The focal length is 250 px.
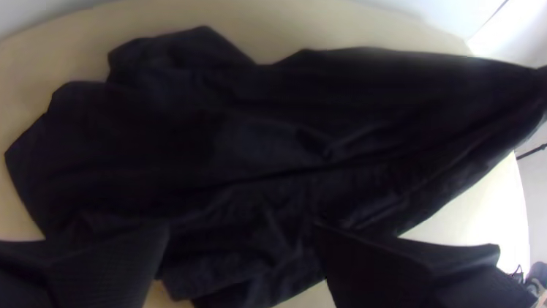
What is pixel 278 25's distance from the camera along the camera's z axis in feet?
1.16

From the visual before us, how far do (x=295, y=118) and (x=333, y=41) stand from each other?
0.20 meters

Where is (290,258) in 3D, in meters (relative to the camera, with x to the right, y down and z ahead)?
(0.018, 0.098, 0.225)

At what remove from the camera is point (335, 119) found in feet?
0.91

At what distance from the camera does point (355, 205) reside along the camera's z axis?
9.86 inches

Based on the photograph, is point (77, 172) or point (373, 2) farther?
point (373, 2)

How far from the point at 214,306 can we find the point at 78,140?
0.23 metres

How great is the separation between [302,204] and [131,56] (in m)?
0.26

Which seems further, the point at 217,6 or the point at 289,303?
the point at 217,6

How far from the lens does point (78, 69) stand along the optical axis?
0.25 metres

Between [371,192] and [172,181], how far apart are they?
0.670ft

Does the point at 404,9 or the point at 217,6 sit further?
the point at 404,9

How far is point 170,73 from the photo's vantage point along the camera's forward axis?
0.26 m

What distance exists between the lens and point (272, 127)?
245 mm

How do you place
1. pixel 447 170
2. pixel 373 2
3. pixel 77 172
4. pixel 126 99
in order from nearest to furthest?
pixel 77 172 < pixel 126 99 < pixel 447 170 < pixel 373 2

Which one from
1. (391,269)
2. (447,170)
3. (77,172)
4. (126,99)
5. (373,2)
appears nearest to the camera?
(391,269)

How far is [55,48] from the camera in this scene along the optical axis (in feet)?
0.81

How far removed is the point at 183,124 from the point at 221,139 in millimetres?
44

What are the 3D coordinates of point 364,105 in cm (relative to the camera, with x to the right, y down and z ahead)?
(12.1, -6.3, 31.4)

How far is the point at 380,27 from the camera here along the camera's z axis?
1.426 ft

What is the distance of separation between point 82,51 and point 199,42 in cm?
17.4

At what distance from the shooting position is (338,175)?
0.26m

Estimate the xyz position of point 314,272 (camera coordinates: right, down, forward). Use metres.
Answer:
(0.046, 0.121, 0.238)
